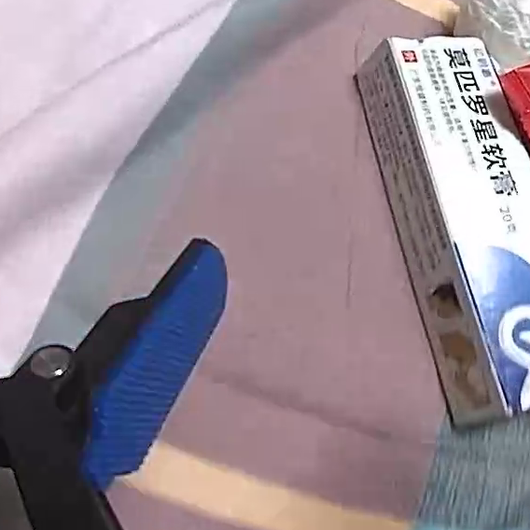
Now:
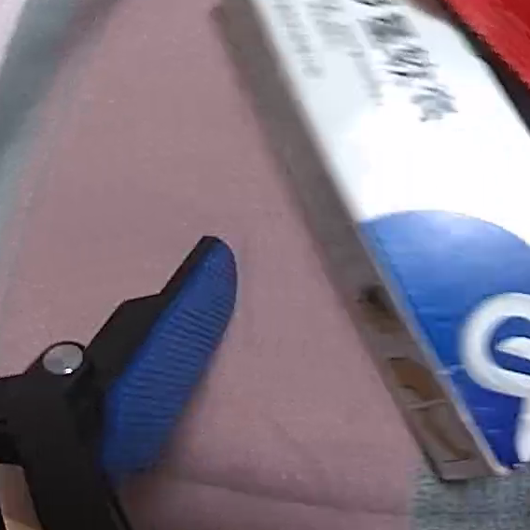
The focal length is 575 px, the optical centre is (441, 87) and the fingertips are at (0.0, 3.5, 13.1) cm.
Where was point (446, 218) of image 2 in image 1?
[501, 253]
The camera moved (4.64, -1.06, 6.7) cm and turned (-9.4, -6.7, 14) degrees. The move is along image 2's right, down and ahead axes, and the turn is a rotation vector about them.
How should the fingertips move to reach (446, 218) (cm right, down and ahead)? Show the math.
Same point in image 1: (501, 253)
Lens distortion: small
With the camera's turn undone = (501, 253) rotated by (9.4, 6.7, -14) degrees = (594, 131)
Disparity in x = 594 - 446 = 148 px
Pixels from centre = 594 - 441 = 153 px
Depth = (focal length × move right - pixels from centre × move ahead) / disparity = (575 × 4.64 - 153 × 6.7) / 148 = (2668 - 1025.1) / 148 = 1642.9 / 148 = 11.1 cm
Right of the camera = (x - centre x) × depth / focal length = (446 - 441) × 11.1 / 575 = 0.1 cm
Down from the camera = (y - centre y) × depth / focal length = (218 - 87) × 11.1 / 575 = 2.5 cm
From the fingertips = (right, down, depth) - fingertips = (0.1, 2.5, 11.1) - (0.0, 3.5, 13.1) = (0.1, -1.0, -2.0) cm
If I closed now, would that point be between the fingertips? maybe
